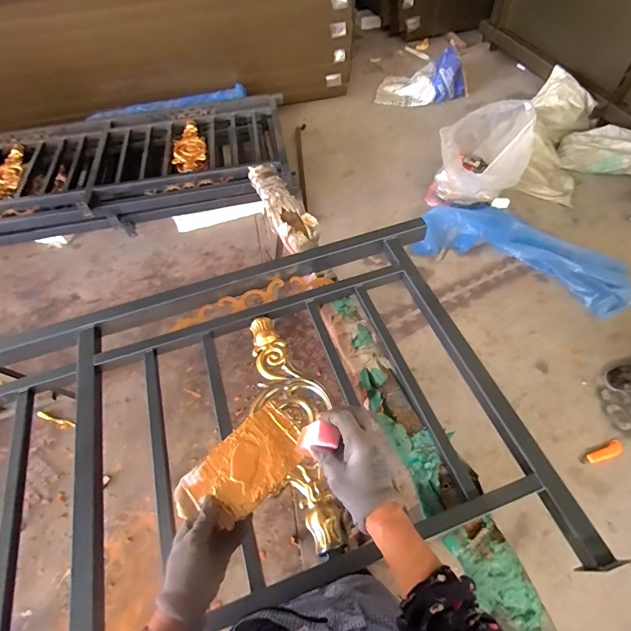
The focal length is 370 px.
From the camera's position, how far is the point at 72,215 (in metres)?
2.131

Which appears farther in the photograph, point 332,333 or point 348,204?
point 348,204

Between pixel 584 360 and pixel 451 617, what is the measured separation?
1.746m

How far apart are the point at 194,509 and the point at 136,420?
132.9 centimetres

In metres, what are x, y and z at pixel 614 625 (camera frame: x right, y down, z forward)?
(0.933, 0.968, 1.154)

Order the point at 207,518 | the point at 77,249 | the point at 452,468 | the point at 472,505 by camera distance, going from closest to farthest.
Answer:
the point at 207,518
the point at 472,505
the point at 452,468
the point at 77,249

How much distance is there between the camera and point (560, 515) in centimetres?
68.2

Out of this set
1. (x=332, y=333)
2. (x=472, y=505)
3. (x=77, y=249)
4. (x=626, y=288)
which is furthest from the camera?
(x=77, y=249)

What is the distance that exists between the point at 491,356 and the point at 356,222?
1.183 meters

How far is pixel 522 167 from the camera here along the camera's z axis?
5.903 ft

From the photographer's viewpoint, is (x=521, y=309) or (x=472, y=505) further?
(x=521, y=309)

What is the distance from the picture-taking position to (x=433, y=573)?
36.8 centimetres

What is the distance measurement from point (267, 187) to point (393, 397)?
2.934 ft

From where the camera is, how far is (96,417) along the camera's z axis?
33.25 inches

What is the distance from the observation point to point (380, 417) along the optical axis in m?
0.829

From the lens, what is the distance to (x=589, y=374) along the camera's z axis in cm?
165.2

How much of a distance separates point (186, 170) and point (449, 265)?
1.691m

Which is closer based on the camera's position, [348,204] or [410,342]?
[410,342]

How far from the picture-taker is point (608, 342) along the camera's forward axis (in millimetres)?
1735

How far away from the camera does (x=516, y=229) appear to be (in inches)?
82.54

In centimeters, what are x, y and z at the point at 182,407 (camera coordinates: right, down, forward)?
(-60.7, 42.0, 168.7)

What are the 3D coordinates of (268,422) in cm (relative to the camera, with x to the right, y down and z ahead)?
(-7.5, 17.0, 58.9)

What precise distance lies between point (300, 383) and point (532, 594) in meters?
0.551
